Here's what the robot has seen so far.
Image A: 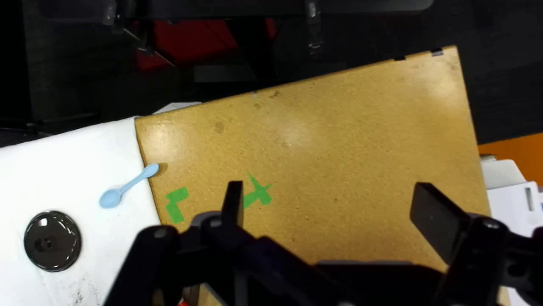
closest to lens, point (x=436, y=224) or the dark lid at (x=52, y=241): point (x=436, y=224)
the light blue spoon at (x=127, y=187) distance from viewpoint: 59.1 centimeters
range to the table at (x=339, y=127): 55.3 centimeters
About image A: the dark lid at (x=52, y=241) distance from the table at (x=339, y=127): 58.7 centimeters
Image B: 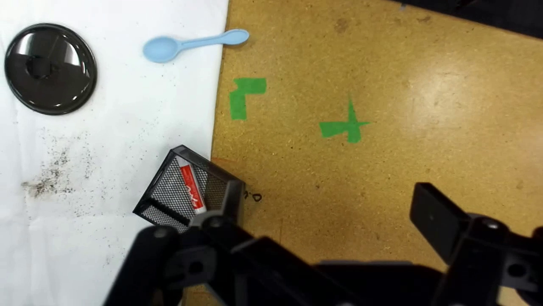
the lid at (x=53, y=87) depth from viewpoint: 41.7 centimeters
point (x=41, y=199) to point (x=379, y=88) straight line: 51.5 centimeters
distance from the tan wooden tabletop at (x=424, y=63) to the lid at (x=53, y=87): 51.5 centimeters
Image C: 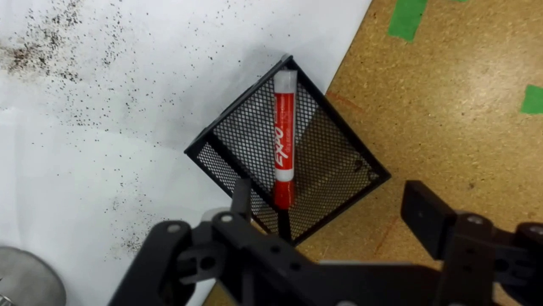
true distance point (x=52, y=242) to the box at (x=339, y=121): 30.3 centimeters
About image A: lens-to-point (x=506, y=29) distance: 118.3 centimeters
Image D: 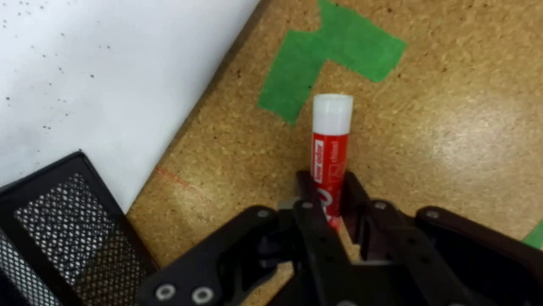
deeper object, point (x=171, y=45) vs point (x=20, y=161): point (x=20, y=161)
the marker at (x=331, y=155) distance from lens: 14.9 centimeters
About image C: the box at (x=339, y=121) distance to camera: 26.0 centimeters
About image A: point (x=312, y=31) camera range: 43.2 centimeters
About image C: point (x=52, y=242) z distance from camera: 31.1 centimeters
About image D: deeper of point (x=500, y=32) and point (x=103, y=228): point (x=103, y=228)
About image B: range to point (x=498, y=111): 46.3 centimeters
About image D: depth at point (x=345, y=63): 14.6 centimeters
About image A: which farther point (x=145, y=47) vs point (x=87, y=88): point (x=87, y=88)
